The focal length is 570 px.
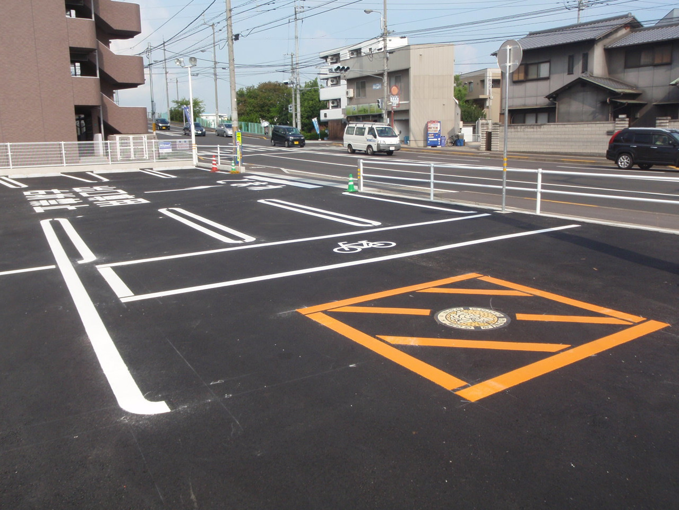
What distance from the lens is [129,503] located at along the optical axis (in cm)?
310

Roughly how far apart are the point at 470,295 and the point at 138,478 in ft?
14.3

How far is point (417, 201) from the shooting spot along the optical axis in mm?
14680

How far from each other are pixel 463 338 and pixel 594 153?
34.6 metres

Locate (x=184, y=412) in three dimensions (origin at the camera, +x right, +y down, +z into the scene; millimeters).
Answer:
(-1105, 1122, 4082)

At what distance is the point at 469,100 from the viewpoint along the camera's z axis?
251 feet

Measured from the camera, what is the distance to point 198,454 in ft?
11.6

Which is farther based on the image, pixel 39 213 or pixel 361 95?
pixel 361 95

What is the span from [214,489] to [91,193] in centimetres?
1741

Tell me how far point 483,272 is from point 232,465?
5027 millimetres

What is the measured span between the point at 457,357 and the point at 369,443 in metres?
1.58

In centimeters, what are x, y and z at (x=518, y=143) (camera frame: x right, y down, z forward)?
(1280, -797, 4084)

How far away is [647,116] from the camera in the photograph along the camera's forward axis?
37.4 meters

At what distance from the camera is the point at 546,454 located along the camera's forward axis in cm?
347

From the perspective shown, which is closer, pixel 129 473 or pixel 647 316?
pixel 129 473

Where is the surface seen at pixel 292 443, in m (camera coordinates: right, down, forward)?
(-0.30, 1.20, 3.64)

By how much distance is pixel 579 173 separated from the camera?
20.8 m

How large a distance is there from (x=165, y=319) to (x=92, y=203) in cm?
1122

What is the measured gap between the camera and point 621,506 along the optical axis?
9.85 feet

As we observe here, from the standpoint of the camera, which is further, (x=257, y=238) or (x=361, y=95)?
(x=361, y=95)

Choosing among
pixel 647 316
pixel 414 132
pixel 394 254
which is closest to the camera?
pixel 647 316

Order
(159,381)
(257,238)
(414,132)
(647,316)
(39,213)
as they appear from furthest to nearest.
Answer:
(414,132) > (39,213) > (257,238) > (647,316) > (159,381)

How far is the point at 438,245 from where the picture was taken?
9359mm
